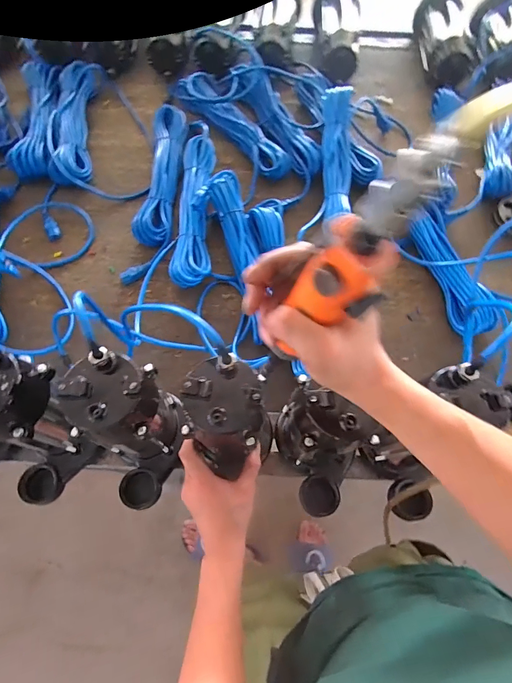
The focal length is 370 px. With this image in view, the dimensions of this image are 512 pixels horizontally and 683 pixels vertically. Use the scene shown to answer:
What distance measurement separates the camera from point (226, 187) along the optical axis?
71.5 cm

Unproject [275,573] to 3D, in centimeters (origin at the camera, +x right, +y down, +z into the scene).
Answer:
(6.5, 75.9, 122.0)

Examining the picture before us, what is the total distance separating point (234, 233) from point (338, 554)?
3.490 feet

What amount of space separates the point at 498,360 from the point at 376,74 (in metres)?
0.820

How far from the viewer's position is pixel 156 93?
941mm

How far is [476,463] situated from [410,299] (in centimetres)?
48.0

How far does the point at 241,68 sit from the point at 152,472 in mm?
903

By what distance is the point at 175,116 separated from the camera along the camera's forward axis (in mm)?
845

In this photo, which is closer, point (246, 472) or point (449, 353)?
point (246, 472)

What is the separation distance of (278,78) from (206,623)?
108.7cm

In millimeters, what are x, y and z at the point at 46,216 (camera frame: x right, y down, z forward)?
(-436, -261, 776)

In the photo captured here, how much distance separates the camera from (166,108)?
839mm

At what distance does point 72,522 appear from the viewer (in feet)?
4.205

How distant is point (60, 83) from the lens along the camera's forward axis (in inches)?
34.92

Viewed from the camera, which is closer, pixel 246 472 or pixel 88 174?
pixel 246 472

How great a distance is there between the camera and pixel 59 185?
2.605ft

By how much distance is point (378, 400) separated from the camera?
0.903ft

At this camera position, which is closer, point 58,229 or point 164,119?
point 58,229

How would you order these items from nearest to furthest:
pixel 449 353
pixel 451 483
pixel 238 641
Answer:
1. pixel 451 483
2. pixel 238 641
3. pixel 449 353

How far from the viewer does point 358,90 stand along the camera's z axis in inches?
38.68

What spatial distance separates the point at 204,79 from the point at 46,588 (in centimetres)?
166.7

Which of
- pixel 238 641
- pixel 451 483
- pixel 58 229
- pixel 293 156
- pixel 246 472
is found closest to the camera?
pixel 451 483

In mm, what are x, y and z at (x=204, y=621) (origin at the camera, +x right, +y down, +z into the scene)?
(-51, 280, 373)
